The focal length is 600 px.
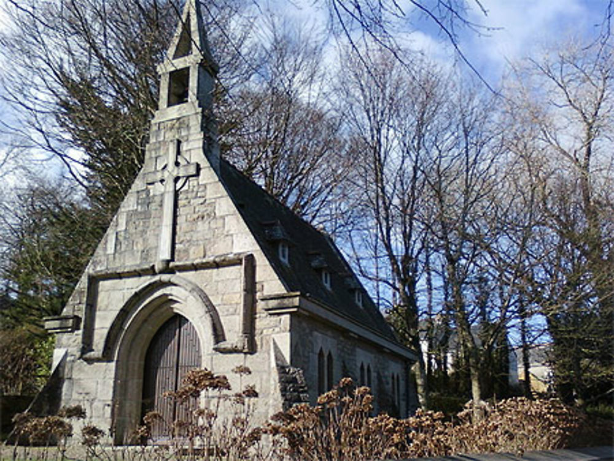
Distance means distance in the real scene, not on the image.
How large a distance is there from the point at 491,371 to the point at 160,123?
1452cm

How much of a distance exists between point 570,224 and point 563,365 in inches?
264

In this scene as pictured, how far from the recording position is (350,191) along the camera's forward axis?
23.0 m

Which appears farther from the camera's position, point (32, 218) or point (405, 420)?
point (32, 218)

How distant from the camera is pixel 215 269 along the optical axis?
38.3 feet

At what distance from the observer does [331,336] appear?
41.9ft

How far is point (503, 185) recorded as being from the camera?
18984 mm

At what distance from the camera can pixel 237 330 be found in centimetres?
1100

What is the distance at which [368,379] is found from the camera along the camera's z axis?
49.0 feet

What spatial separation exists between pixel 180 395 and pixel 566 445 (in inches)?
287

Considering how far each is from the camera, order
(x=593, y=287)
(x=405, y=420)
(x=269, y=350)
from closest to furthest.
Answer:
1. (x=405, y=420)
2. (x=269, y=350)
3. (x=593, y=287)

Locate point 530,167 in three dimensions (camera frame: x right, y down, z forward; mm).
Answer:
(6912, -1934, 18516)

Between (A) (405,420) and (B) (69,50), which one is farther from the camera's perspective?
(B) (69,50)

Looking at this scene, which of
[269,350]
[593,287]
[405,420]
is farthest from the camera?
[593,287]

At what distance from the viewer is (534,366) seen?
31844 mm

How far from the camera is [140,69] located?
18.9 metres

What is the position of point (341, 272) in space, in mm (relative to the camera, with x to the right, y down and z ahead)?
(1085, 1325, 18750)

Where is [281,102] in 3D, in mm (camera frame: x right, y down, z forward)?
(-962, -4819, 22625)

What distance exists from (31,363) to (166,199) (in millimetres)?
11585

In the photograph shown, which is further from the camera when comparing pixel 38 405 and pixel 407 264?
pixel 407 264

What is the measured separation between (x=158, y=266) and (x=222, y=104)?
9.05 meters

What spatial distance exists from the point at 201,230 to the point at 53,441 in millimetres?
5286

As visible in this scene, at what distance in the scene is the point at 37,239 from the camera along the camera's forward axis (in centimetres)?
1953
